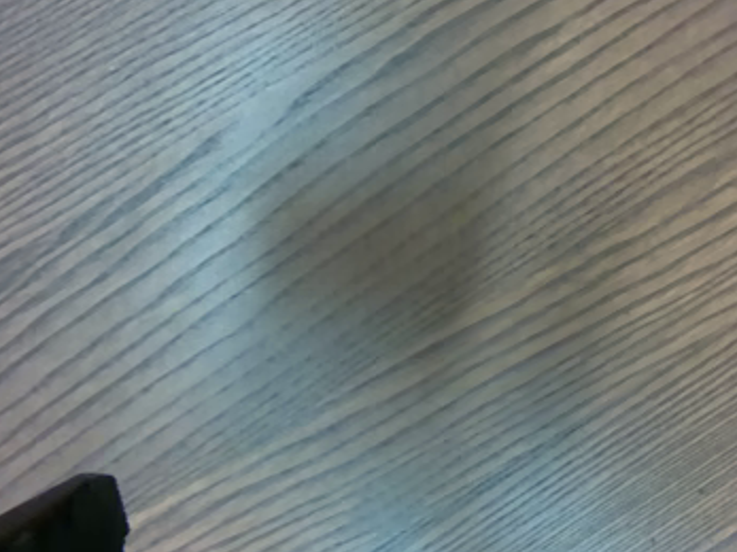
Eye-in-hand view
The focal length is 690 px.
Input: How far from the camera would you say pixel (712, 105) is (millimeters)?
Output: roughly 290 mm
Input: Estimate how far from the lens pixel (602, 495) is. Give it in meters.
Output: roughly 0.318 m
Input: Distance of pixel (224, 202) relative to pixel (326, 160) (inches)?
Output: roughly 1.8 in
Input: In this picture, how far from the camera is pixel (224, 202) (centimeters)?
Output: roughly 28.9 cm
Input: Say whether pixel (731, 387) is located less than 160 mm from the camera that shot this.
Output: no
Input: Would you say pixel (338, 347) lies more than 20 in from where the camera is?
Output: no
